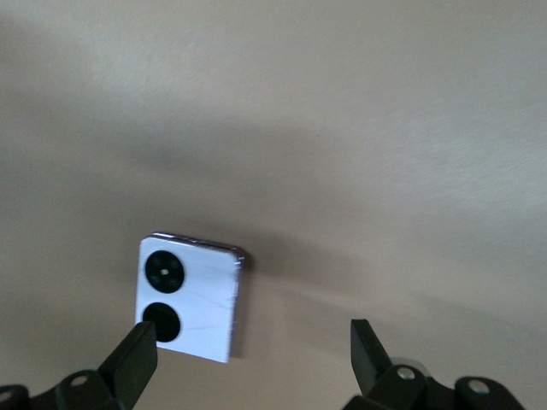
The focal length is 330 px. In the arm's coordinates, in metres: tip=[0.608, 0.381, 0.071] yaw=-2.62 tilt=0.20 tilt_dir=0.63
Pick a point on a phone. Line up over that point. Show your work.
Phone: pixel (189, 277)
Going straight down, the gripper lands at: (281, 274)
Offset right in the picture: about -0.062 m
Offset up in the picture: about 0.001 m
Picture right, in the arm's axes = (cos(yaw), sin(yaw)) = (cos(-2.62), sin(-2.62)) = (-0.867, -0.498)
Picture up, in the arm's axes = (-sin(yaw), cos(yaw)) = (0.498, -0.867)
Move = offset right * picture right + offset up * picture up = -0.062 * (-0.867, -0.498) + 0.001 * (0.498, -0.867) = (0.054, 0.030) m
Target = tip + move = (0.608, 0.381) + (0.054, 0.030) = (0.662, 0.411) m
Length of the move = sqrt(0.054^2 + 0.030^2) = 0.062 m
Lined up already (within 0.02 m)? 0.062 >= 0.02, so no
